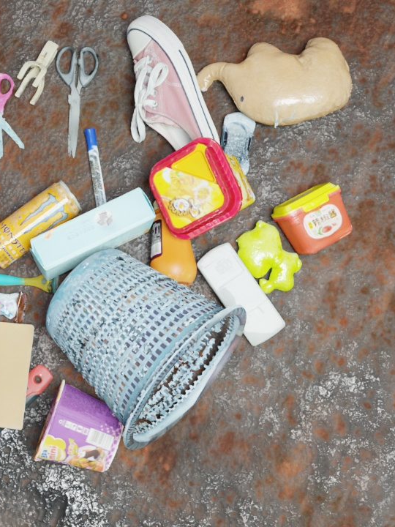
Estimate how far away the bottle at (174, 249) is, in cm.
96.5
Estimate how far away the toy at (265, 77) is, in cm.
99.0
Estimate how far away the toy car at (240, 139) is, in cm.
99.8
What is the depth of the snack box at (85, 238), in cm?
93.7
